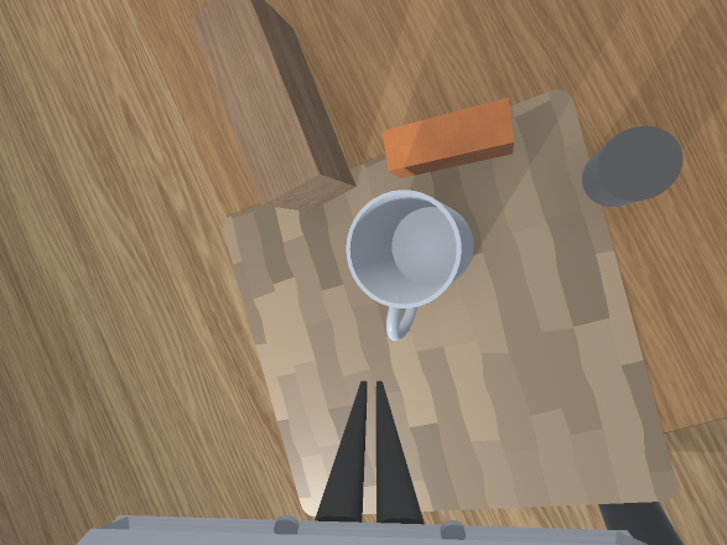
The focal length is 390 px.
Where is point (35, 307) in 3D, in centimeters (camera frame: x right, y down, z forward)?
(-130.6, 14.2, 154.4)

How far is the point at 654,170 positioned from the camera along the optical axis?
0.844ft

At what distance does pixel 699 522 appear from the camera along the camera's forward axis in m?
0.844

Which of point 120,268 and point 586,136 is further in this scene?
point 120,268

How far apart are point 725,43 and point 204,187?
1206 mm

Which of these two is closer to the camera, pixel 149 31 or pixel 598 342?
pixel 598 342

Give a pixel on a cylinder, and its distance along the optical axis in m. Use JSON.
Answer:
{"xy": [633, 167], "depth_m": 0.261}

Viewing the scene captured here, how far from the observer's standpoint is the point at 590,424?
33.2cm

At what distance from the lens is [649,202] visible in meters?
0.306

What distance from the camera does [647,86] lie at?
0.301 m

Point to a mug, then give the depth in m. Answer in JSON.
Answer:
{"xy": [406, 253], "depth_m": 0.370}

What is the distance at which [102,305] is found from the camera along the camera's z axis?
1.416 m

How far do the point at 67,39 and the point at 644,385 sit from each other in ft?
6.100

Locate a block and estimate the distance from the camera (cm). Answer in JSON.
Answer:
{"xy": [450, 140], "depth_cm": 31.0}

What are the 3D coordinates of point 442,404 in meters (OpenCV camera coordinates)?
(0.077, 0.129, 0.374)

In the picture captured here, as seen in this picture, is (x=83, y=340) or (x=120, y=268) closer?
(x=120, y=268)

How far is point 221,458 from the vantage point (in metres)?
1.291

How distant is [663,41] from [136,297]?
4.900 feet

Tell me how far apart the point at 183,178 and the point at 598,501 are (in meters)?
1.295

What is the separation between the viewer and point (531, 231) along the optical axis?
335 mm
